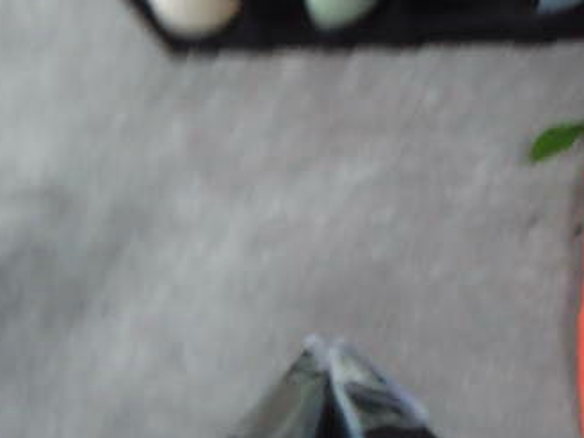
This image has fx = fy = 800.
The camera sees the point at (577, 177) at a depth of 0.41 m.
From where the picture was taken, the point at (380, 34) is about 0.53 m away.
Depth-wise, of the point at (495, 417) and the point at (289, 6), the nearer is the point at (495, 417).
Seen from the camera, the point at (351, 43) lies at a depth of 0.55 m.
The distance separating the point at (380, 34) and the point at (495, 417) is roughly 0.27 m.
The distance between the camera and the point at (68, 276) comes out to 0.56 m.
